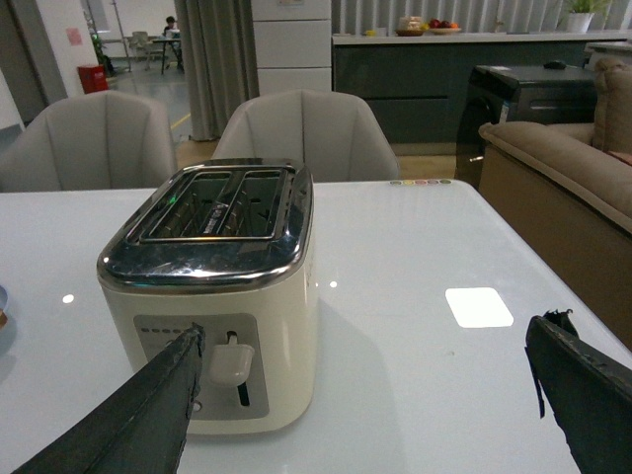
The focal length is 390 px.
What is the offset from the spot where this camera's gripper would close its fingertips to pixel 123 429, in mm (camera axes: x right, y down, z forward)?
(-41, 10, -34)

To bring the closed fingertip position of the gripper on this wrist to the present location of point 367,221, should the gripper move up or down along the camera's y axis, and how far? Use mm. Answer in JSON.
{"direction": "up", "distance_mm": 59}

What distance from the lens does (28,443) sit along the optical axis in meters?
0.36

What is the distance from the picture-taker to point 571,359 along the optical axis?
0.271 ft

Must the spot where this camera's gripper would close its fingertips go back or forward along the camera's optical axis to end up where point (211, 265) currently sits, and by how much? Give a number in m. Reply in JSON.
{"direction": "forward", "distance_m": 0.158}

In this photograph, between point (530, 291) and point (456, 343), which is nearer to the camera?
point (456, 343)

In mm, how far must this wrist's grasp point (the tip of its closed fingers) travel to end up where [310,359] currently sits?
265

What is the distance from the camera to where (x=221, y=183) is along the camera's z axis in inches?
16.54

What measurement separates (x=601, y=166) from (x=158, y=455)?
133.7 cm

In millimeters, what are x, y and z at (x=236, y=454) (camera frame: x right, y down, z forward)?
(-71, 188, 344)

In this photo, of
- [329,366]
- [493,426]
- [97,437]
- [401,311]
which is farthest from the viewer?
[401,311]

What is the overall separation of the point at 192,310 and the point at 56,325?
352mm

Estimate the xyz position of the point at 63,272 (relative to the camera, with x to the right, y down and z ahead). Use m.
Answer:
(-0.388, 0.047, 0.596)

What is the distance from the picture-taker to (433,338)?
0.46 metres

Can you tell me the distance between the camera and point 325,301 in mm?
523

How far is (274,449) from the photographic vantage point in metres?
0.35

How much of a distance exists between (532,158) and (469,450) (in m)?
1.25

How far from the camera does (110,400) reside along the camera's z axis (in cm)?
7.3

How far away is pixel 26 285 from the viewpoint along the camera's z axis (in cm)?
56.8

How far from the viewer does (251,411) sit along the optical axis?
0.998 ft

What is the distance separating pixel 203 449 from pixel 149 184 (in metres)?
0.79

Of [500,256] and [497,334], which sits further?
[500,256]

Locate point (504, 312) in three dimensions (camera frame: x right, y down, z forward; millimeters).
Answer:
(238, 90, 497)

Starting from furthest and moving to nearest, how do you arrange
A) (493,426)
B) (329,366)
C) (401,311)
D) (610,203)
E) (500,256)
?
(610,203) → (500,256) → (401,311) → (329,366) → (493,426)

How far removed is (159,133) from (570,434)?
3.500ft

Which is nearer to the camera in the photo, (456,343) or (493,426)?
(493,426)

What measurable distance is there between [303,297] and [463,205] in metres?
0.56
